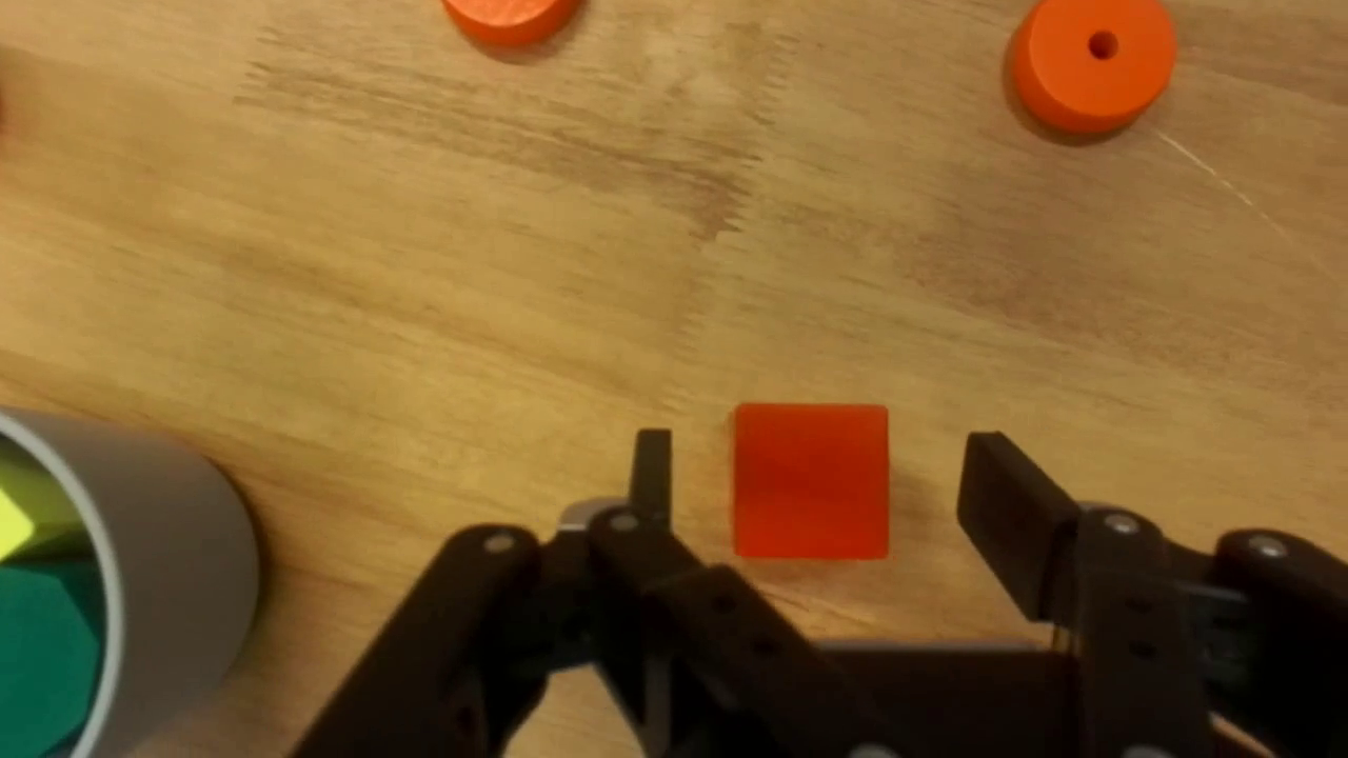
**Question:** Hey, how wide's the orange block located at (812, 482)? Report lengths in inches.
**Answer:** About 1.3 in

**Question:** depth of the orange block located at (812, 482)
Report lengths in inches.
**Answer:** About 6.4 in

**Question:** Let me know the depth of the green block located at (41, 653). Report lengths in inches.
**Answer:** About 5.9 in

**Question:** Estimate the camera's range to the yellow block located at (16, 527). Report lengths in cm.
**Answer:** About 15.5 cm

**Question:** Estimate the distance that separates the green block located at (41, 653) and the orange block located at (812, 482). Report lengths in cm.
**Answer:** About 15.6 cm

